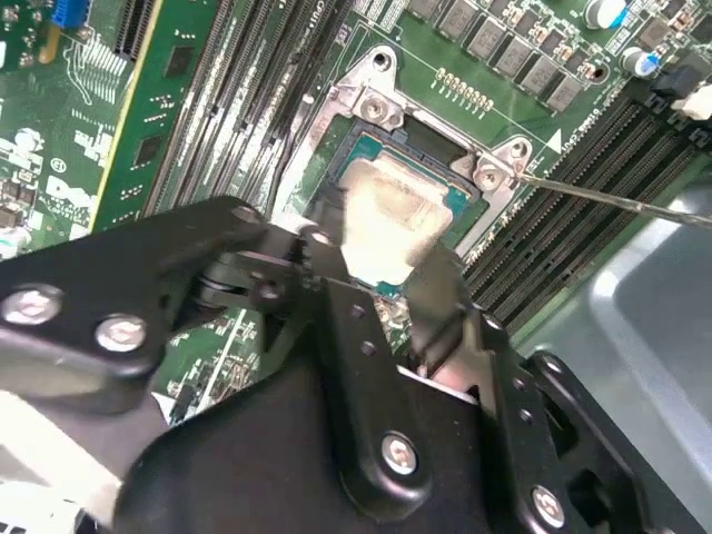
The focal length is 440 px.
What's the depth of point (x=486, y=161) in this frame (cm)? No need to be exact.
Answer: Roughly 15 cm.
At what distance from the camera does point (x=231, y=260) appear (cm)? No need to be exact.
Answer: Roughly 10 cm.
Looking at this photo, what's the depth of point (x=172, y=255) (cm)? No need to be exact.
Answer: Roughly 8 cm.
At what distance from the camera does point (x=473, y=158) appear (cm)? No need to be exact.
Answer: Roughly 15 cm.
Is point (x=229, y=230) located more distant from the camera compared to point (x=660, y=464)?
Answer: No.
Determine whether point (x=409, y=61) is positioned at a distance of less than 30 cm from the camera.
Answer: Yes.
